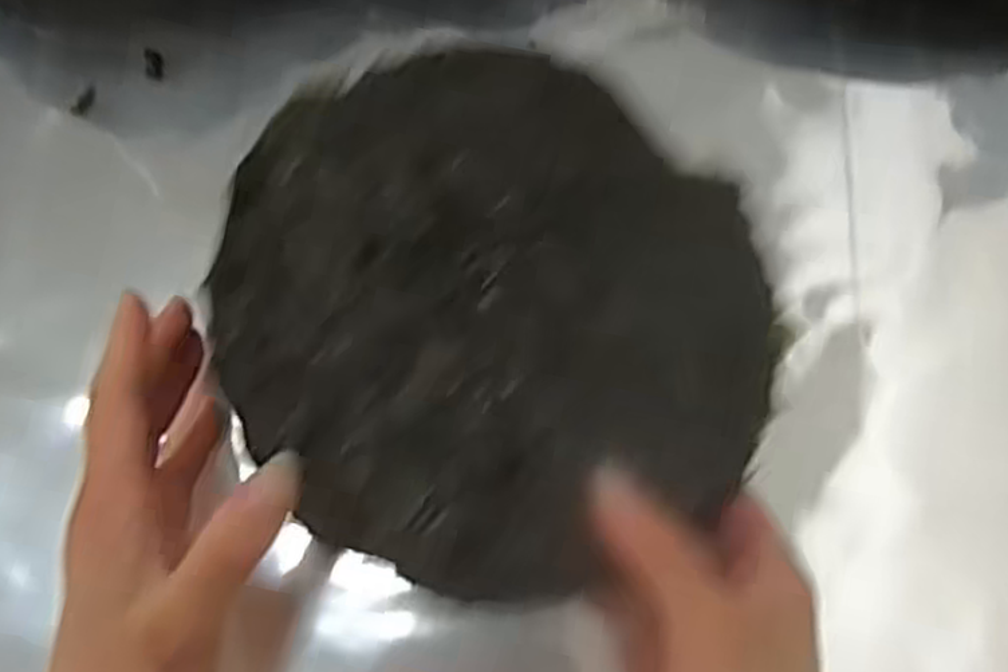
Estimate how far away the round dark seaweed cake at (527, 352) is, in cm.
34.5
